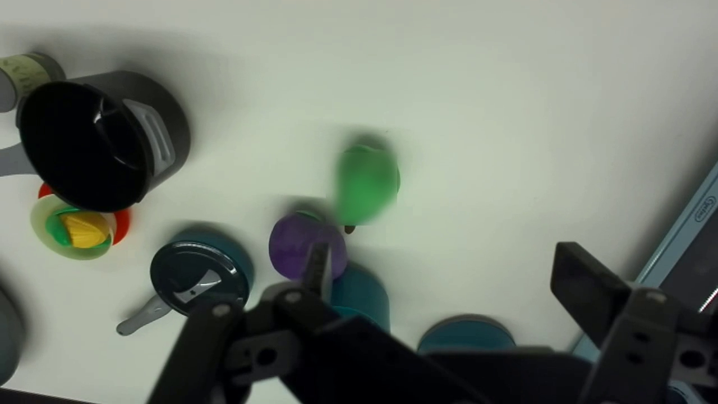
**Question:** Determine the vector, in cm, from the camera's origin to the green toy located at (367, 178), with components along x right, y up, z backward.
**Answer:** 0.6, 2.2, -36.7

